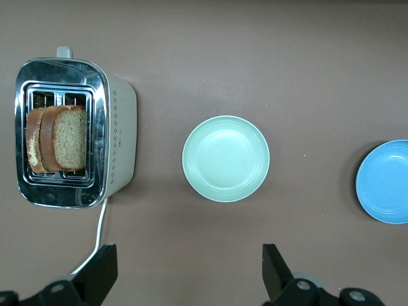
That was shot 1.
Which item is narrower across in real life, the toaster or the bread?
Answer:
the bread
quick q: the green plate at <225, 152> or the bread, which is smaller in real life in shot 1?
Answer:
the bread
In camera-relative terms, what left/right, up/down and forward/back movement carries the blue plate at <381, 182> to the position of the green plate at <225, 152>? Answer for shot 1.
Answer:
14.5 inches left; 2.7 inches up; 0.0 inches forward
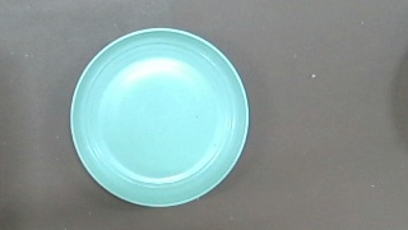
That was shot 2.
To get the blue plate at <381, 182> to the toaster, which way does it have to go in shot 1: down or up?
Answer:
up
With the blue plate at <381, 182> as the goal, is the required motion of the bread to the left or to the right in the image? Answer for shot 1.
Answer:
right
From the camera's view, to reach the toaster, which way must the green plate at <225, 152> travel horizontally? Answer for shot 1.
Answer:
left
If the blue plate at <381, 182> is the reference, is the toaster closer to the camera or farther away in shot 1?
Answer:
closer
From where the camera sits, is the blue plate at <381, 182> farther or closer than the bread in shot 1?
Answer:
farther
